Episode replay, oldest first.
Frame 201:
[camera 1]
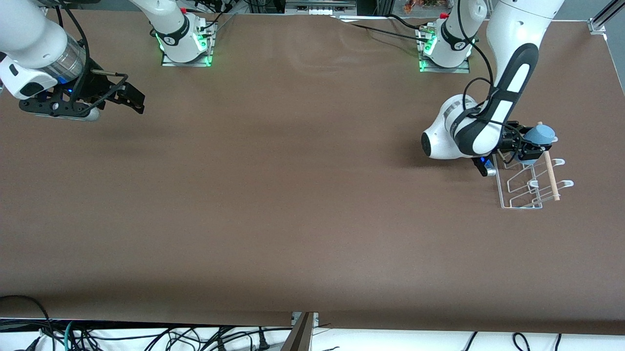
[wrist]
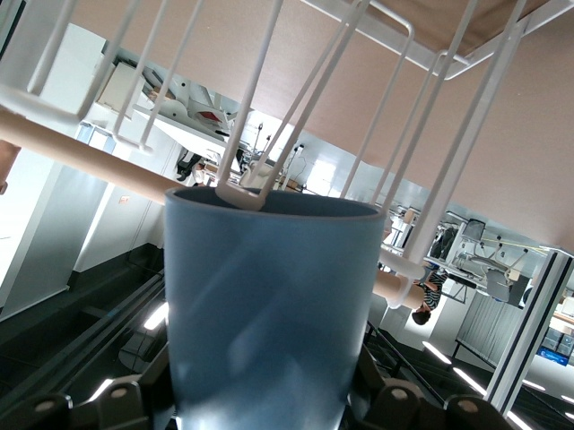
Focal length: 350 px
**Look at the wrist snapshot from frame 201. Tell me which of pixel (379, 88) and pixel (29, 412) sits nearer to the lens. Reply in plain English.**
Of pixel (29, 412) and pixel (379, 88), the one nearer the lens is pixel (29, 412).

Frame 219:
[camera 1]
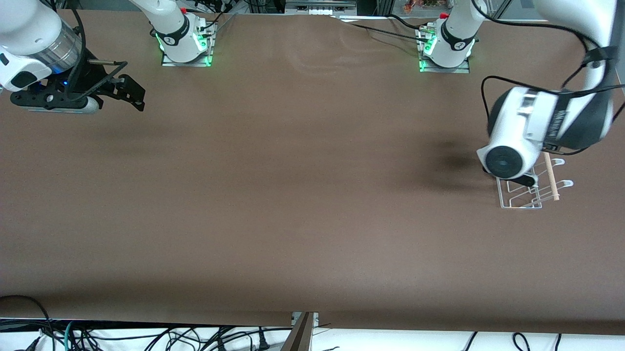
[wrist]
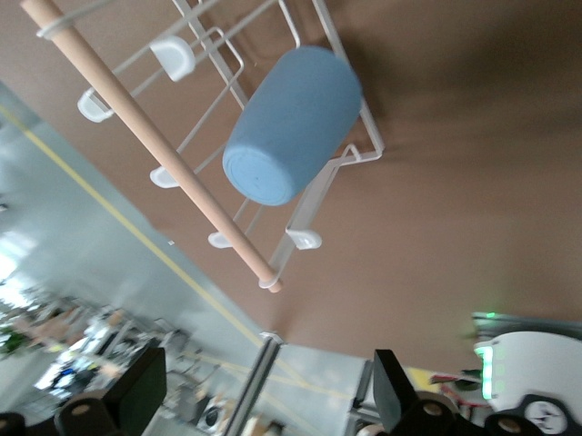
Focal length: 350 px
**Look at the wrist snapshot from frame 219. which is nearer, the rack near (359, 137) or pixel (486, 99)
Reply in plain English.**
Between the rack near (359, 137) and pixel (486, 99), the one that comes first in depth is pixel (486, 99).

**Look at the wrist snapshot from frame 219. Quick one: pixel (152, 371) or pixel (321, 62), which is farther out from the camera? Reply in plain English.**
Out of pixel (321, 62) and pixel (152, 371), the one further from the camera is pixel (321, 62).

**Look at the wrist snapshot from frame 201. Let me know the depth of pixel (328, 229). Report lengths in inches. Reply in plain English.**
Along the camera's viewing axis, pixel (328, 229) is 4.0 inches out.

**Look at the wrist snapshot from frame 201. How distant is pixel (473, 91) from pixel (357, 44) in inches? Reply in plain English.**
The 3D distance between pixel (357, 44) and pixel (473, 91) comes to 4.0 inches.

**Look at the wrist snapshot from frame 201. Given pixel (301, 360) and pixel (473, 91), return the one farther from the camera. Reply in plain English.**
Comparing how far pixel (301, 360) and pixel (473, 91) are from the camera, the farther is pixel (473, 91).

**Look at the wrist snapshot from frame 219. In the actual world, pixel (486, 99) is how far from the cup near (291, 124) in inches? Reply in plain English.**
The Euclidean distance from pixel (486, 99) to the cup near (291, 124) measures 6.8 inches.

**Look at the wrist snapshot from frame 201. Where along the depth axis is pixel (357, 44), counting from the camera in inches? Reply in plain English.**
Pixel (357, 44) appears at a camera distance of 11.2 inches.

